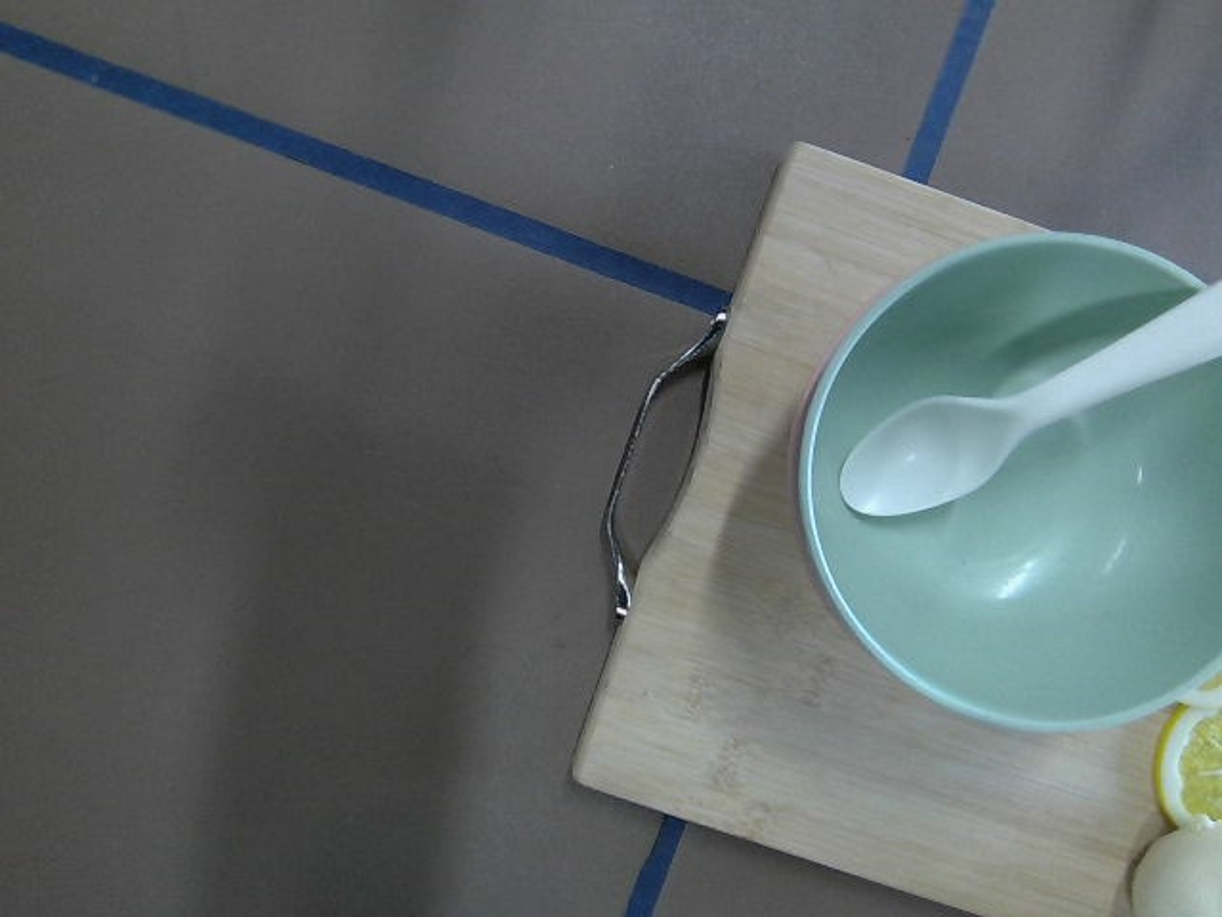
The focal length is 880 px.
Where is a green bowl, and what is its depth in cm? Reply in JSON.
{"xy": [1051, 600], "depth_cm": 28.1}
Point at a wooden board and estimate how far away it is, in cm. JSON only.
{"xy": [745, 717], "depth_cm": 31.4}
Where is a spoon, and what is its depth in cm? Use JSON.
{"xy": [944, 444], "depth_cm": 27.5}
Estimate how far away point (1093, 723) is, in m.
0.239
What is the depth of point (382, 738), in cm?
32.0
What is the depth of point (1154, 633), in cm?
25.7
